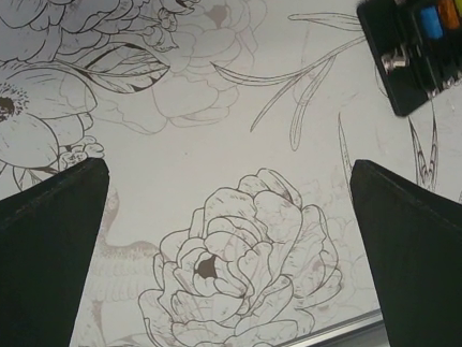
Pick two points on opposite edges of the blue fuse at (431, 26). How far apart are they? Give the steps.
True size ~ 2.0 cm
Edge pixels: (426, 7), (435, 38)
Apparent size = sqrt((435 - 426)**2 + (38 - 7)**2) = 32 px
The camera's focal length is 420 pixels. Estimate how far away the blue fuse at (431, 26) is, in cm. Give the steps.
Distance from the camera = focal length * true size / apparent size = 420 * 2.0 / 32 = 26.2 cm
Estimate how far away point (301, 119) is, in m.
0.270
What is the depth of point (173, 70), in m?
0.236
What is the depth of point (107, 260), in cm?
24.0
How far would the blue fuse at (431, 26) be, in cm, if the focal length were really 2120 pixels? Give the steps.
Distance from the camera = focal length * true size / apparent size = 2120 * 2.0 / 32 = 132.5 cm
